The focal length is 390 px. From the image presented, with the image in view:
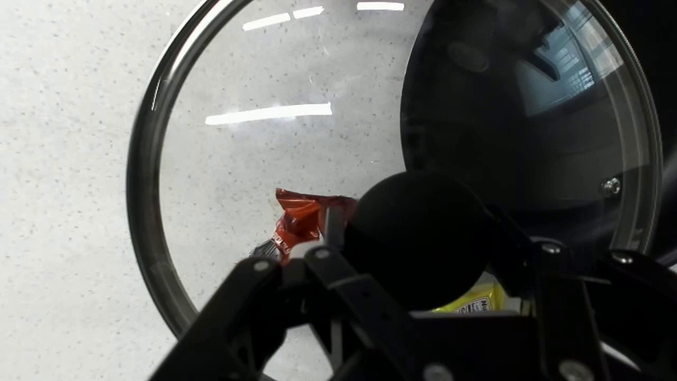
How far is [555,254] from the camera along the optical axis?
0.117 m

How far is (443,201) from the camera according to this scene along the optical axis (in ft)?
0.500

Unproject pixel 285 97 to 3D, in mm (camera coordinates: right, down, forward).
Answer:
(-47, -74, 323)

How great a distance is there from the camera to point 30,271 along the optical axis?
0.364 metres

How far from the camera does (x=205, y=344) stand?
85mm

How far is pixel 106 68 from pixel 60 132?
70 millimetres

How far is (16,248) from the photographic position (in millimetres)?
358

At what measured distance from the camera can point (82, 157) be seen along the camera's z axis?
335 millimetres

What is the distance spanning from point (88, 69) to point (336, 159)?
0.215 metres

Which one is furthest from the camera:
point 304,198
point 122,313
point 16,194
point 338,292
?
point 122,313

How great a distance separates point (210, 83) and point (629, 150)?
0.969 ft

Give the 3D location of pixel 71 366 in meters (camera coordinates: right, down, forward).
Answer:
(-0.275, 0.184, 0.393)

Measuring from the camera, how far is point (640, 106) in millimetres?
206

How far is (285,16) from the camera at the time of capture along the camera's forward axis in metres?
0.306

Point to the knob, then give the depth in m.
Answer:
[418,241], 0.147 m

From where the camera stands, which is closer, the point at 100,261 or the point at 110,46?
the point at 110,46

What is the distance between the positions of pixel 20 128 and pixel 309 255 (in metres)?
0.342
